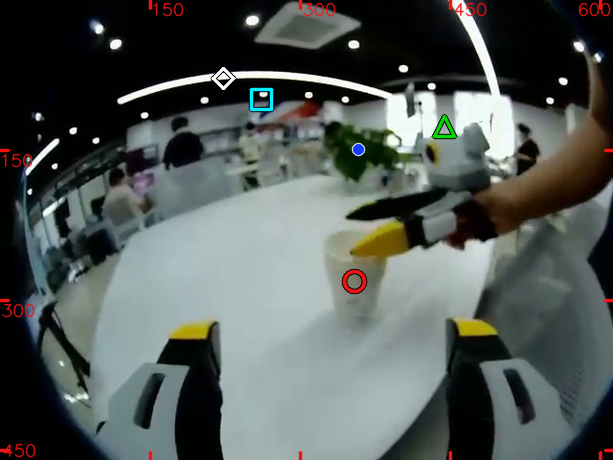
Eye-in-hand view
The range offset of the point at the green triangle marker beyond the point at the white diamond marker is 1.611 m.
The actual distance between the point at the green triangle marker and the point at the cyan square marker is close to 4.895 m.
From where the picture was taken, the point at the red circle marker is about 0.213 m away.
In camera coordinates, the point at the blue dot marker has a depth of 0.727 m.
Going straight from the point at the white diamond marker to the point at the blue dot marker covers 3.633 m.
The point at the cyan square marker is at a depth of 4.421 m.
